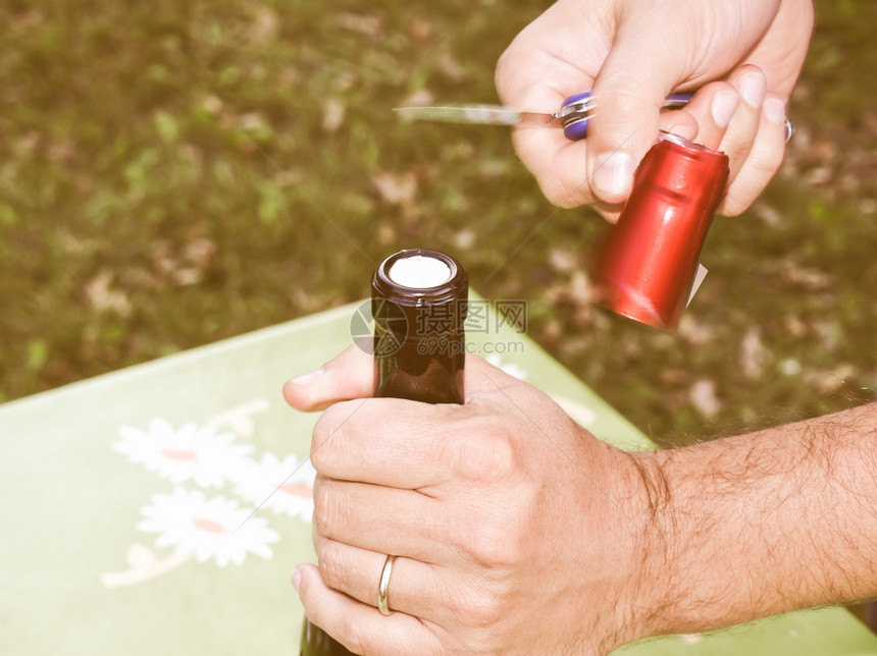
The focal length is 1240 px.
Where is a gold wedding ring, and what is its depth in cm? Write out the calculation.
Pixel: (384, 586)
Opposite edges: (381, 614), (389, 555)
Apparent span = sqrt((389 - 381)^2 + (614 - 555)^2) = 60 px
True span ≈ 1.9 cm
Distance from the camera = focal length * true span / apparent span = 1240 * 1.9 / 60 = 39.3 cm
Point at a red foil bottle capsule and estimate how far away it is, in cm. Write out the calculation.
Pixel: (661, 232)
Opposite edges: (630, 318), (693, 145)
Apparent span = sqrt((693 - 630)^2 + (318 - 145)^2) = 184 px
True span ≈ 5.2 cm
Distance from the camera = focal length * true span / apparent span = 1240 * 5.2 / 184 = 35.0 cm
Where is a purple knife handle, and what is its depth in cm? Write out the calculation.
Pixel: (583, 115)
Opposite edges: (561, 111), (789, 121)
Apparent span = sqrt((789 - 561)^2 + (121 - 111)^2) = 228 px
True span ≈ 7.9 cm
Distance from the camera = focal length * true span / apparent span = 1240 * 7.9 / 228 = 43.0 cm
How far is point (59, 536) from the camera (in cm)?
47.5
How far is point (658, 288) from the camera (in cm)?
34.9
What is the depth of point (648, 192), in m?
0.352
